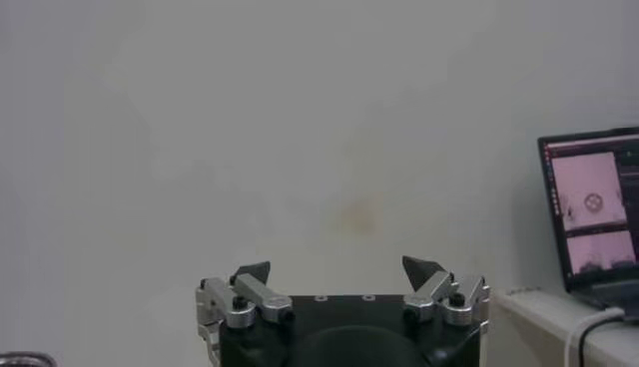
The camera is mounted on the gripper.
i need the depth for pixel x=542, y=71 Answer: 0.603 m
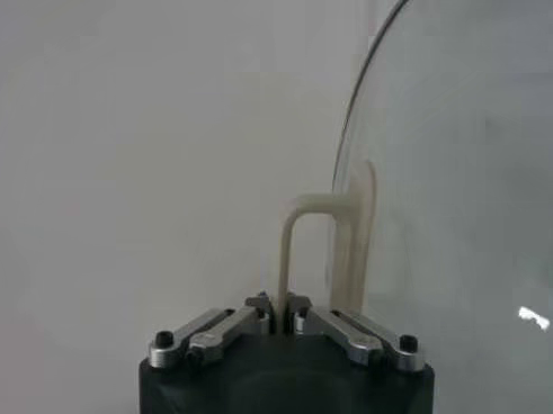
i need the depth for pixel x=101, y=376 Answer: 0.558 m
